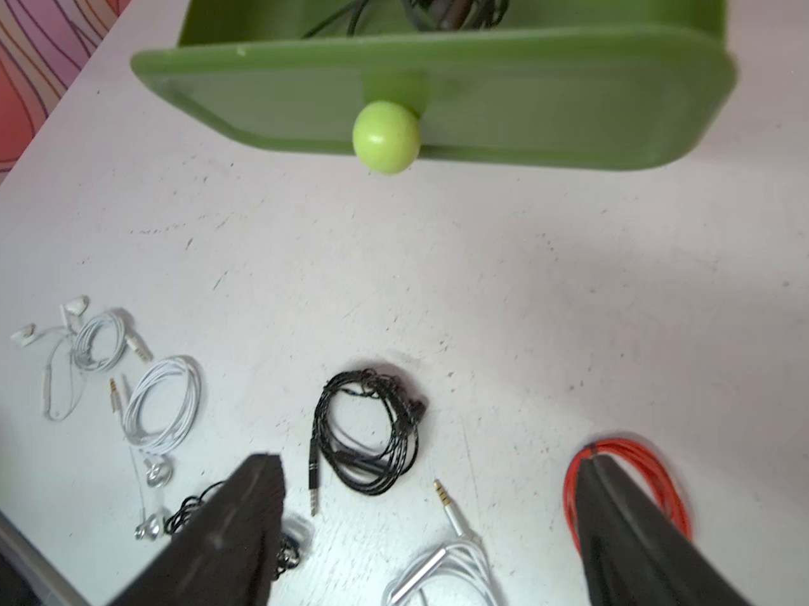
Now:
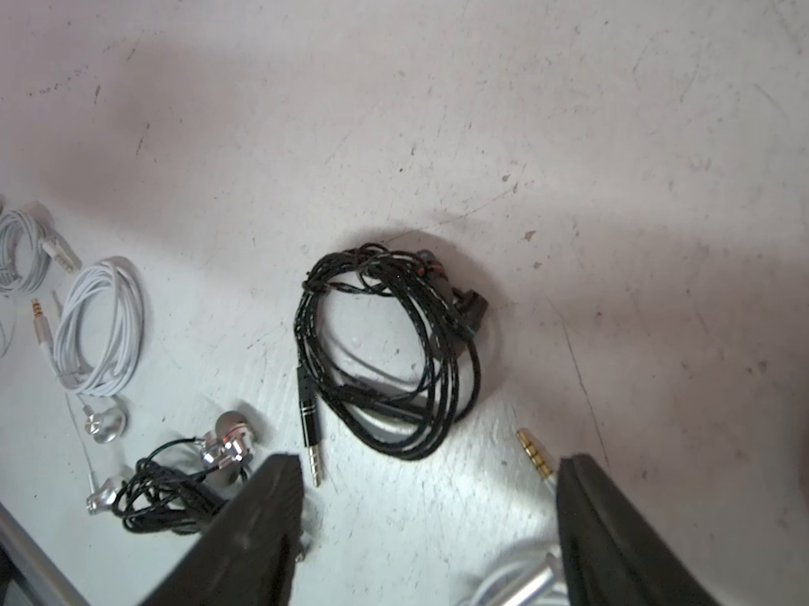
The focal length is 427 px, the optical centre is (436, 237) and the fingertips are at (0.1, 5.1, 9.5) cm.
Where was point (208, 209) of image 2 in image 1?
[261, 333]
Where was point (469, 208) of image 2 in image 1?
[422, 355]
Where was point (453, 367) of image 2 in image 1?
[404, 442]
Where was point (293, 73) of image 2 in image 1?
[331, 262]
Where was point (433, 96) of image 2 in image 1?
[409, 292]
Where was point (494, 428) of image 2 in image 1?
[422, 479]
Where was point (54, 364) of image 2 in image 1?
[123, 427]
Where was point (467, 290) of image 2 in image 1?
[416, 400]
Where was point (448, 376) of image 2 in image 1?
[401, 447]
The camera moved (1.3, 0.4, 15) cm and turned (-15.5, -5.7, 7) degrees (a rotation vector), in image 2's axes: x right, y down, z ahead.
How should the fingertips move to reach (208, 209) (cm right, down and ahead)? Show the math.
Match in image 1: (261, 333)
Lens distortion: small
Without the rotation = (261, 333) rotated by (15.5, 5.7, -7) degrees = (318, 232)
Shift in x = 318 - 208 = 110 px
Pixels from centre = 318 - 436 = -118 px
Depth = (focal length × move right - pixels from centre × move ahead) / shift = (427 × 1.3 - (-118) × 15) / 110 = (555.1 - (-1770)) / 110 = 2325.1 / 110 = 21.1 cm
Right of the camera = (x - centre x) × depth / focal length = (208 - 436) × 21.1 / 427 = -11.3 cm
Down from the camera = (y - centre y) × depth / focal length = (209 - 237) × 21.1 / 427 = -1.4 cm
Offset = (right, down, depth) - fingertips = (-11.3, -1.4, 21.1) - (0.1, 5.1, 9.5) = (-11.4, -6.5, 11.6) cm
Is that point where the fingertips would close? no
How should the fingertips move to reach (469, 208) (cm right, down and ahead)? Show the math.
Match in image 1: (422, 355)
Lens distortion: small, but non-square pixels can throw off triangulation
Estimated depth ≈ 15.5 cm
Right of the camera = (x - centre x) × depth / focal length = (469 - 436) × 15.5 / 427 = 1.2 cm
Down from the camera = (y - centre y) × depth / focal length = (208 - 237) × 15.5 / 427 = -1.1 cm
Offset = (right, down, depth) - fingertips = (1.2, -1.1, 15.5) - (0.1, 5.1, 9.5) = (1.1, -6.2, 6.0) cm
Is that point where the fingertips would close? no
